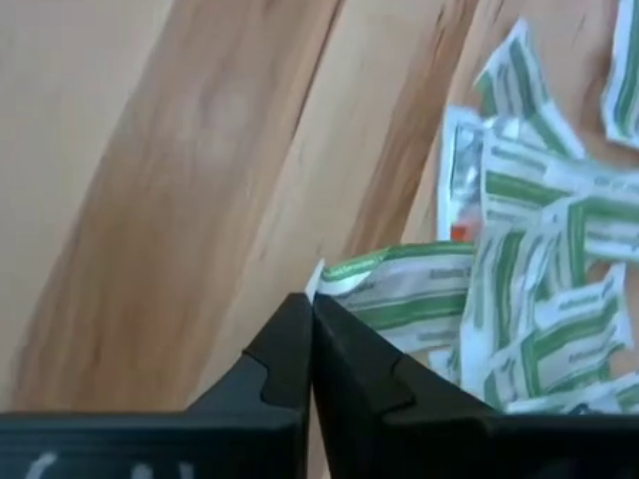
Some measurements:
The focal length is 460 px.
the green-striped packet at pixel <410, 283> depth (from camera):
13.7cm
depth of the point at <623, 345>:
18.3cm
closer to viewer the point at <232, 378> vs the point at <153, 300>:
The point at <232, 378>
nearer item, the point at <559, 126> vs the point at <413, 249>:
The point at <413, 249>
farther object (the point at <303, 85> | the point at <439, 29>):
The point at <439, 29>
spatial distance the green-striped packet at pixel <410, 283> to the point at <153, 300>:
7.2cm
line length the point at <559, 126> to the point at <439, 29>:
5.8cm
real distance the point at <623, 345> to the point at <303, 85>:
15.3cm
